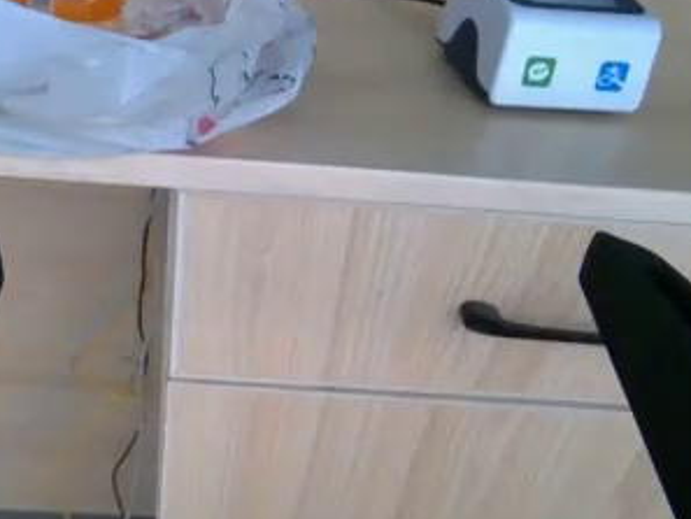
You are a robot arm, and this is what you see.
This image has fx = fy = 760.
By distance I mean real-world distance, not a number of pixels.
Query: How far is pixel (501, 96) from pixel (96, 326)? Reply in plain English.
Result: My estimate is 69.2 centimetres.
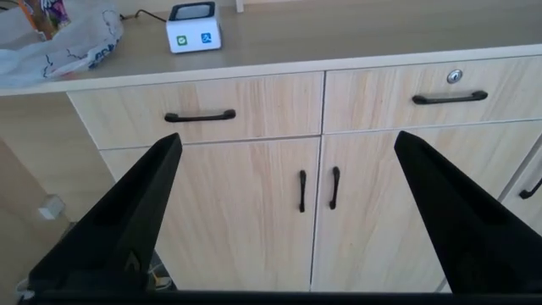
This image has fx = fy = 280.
Query: How far is pixel (231, 278) from pixel (279, 105)? Reply in plain English.
Result: My estimate is 62.8 centimetres.
